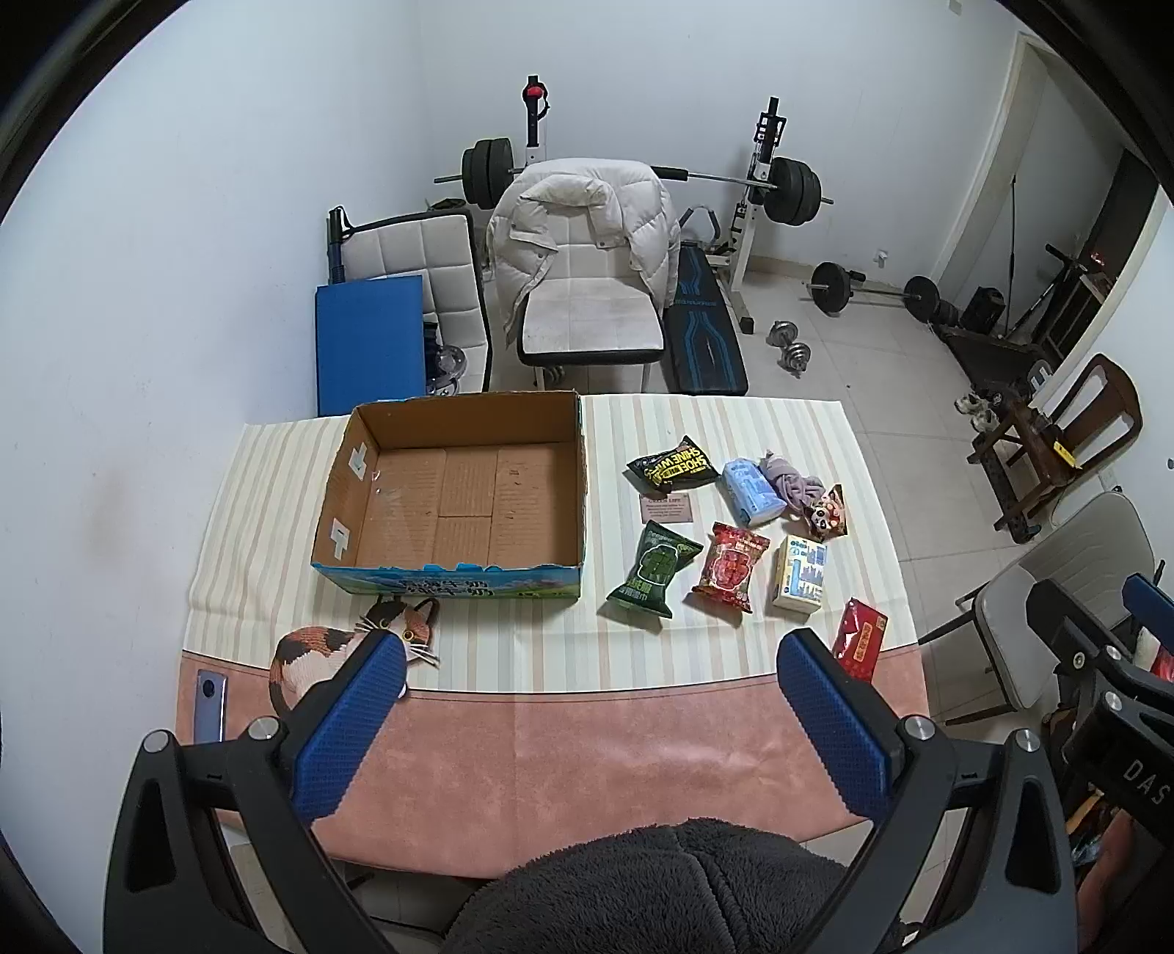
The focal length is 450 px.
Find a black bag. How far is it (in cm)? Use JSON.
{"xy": [672, 464], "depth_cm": 62.7}
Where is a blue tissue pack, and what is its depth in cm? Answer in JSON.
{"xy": [750, 490], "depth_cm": 59.8}
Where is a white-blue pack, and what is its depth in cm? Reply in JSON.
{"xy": [800, 574], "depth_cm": 52.8}
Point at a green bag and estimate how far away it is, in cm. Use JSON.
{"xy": [654, 569], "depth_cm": 53.3}
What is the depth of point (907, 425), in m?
1.645
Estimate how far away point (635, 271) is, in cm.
130.8
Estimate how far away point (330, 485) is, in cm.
51.0
